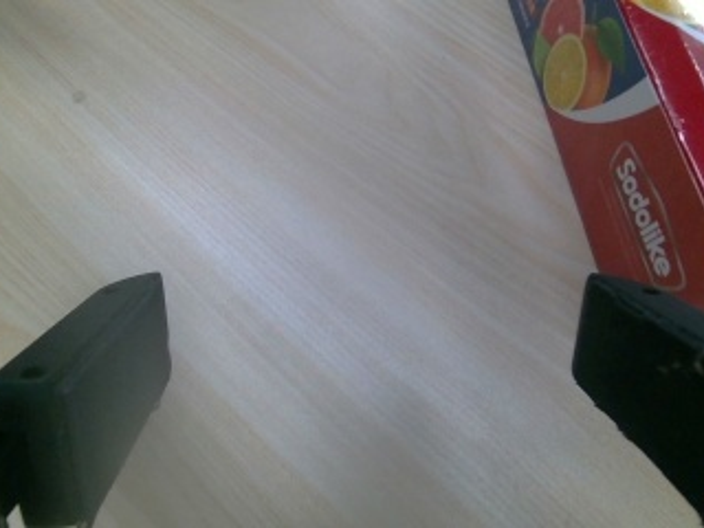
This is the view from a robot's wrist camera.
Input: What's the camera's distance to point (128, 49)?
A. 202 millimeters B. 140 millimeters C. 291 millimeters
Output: A
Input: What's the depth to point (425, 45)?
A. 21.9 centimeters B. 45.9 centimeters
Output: A
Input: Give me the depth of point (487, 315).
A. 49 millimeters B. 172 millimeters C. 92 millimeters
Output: B
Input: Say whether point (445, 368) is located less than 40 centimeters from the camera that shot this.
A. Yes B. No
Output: A
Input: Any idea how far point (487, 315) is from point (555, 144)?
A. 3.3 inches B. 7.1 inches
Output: A
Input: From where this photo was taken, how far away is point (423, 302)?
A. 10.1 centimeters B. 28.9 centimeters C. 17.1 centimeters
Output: C
